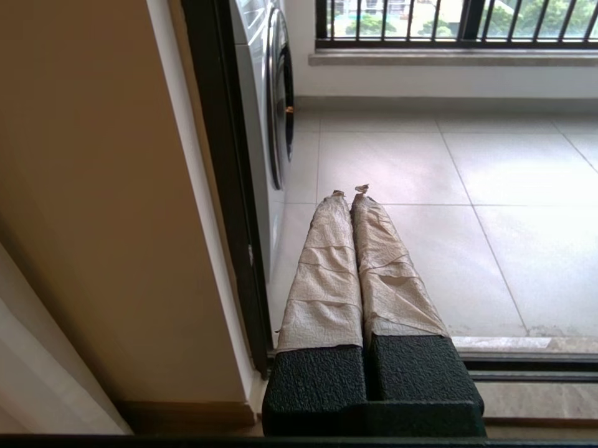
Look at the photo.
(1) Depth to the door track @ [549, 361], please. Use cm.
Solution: Around 96.2 centimetres
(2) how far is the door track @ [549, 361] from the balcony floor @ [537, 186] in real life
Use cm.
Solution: Around 92.9 centimetres
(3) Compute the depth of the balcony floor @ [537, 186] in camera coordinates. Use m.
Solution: Around 1.651 metres
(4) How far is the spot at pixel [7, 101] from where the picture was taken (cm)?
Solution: Around 54.8 centimetres
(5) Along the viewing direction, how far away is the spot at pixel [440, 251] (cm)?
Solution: Around 141.2 centimetres
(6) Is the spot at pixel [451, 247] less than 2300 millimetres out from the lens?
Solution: Yes
